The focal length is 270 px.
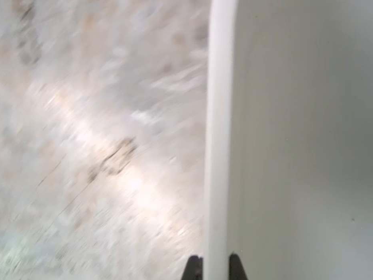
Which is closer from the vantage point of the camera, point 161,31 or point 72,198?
point 161,31

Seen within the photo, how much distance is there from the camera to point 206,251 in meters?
0.070

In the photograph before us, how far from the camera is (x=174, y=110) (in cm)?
16.4

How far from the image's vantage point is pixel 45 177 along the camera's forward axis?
19.2 cm

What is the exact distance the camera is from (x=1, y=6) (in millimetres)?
172

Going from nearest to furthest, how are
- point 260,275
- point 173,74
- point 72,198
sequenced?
point 260,275 < point 173,74 < point 72,198

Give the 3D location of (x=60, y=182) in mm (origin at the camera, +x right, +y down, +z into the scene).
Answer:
(-83, 25, 191)

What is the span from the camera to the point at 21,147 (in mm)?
191

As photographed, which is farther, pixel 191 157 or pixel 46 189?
pixel 46 189

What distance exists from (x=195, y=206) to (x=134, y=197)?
41 millimetres

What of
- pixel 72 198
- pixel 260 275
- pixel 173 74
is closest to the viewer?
pixel 260 275

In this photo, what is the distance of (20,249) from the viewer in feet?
0.689

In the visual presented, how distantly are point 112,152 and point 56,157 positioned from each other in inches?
1.55

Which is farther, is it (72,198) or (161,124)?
(72,198)

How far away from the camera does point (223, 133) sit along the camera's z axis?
6.5cm

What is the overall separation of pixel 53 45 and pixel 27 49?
0.061 ft

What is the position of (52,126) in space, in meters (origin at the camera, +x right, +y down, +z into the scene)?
(-0.086, -0.009, 0.183)

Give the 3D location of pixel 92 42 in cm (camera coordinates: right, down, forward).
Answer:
(-5.6, -5.7, 16.6)

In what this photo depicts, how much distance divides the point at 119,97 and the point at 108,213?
2.88 inches

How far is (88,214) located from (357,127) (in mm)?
170

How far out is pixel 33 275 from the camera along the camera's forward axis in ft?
0.698

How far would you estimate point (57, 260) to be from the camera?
0.673 ft

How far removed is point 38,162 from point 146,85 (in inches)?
3.58
